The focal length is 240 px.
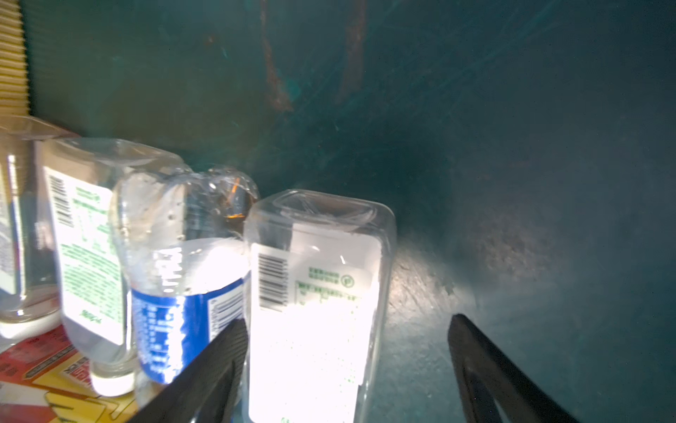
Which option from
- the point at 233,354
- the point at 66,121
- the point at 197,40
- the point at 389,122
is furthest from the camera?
the point at 66,121

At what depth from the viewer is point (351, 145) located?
122mm

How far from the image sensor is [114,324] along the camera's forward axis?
0.462 feet

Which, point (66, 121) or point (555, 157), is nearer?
point (555, 157)

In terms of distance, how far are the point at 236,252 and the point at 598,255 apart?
16.3 cm

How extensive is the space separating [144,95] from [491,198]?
0.21 m

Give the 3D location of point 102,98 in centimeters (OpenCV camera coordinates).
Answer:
(-16.7, -6.2, 16.5)

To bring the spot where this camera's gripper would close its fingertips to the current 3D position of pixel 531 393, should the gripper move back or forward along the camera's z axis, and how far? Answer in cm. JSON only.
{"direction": "back", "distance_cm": 3.5}

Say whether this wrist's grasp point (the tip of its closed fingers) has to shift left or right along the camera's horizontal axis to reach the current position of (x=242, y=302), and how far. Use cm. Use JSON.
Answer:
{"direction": "left", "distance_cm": 5.0}

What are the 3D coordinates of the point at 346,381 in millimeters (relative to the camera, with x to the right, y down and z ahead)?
(3, 74, 100)

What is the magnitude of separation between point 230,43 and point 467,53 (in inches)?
4.73

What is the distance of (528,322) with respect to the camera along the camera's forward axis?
11.4 centimetres

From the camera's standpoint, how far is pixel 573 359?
4.39 inches

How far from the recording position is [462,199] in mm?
112

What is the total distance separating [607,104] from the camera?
3.59 inches

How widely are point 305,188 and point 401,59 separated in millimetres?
77

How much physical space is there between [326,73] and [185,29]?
0.297 feet

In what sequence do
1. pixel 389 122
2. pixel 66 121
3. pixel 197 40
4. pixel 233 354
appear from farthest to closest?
pixel 66 121 > pixel 197 40 > pixel 389 122 > pixel 233 354

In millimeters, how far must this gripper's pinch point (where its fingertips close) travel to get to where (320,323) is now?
8

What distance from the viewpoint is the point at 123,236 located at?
4.09 inches

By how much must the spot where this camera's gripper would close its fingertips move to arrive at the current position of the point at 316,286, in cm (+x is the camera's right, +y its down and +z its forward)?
(-0.8, -1.5, 0.1)

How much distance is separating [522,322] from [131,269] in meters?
0.18

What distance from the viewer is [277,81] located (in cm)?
12.7

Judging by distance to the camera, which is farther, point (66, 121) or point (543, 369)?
point (66, 121)

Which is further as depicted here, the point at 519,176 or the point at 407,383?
the point at 407,383

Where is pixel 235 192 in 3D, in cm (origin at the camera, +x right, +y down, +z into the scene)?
(-5.2, 0.0, 11.7)

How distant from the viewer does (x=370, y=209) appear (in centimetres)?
11.9
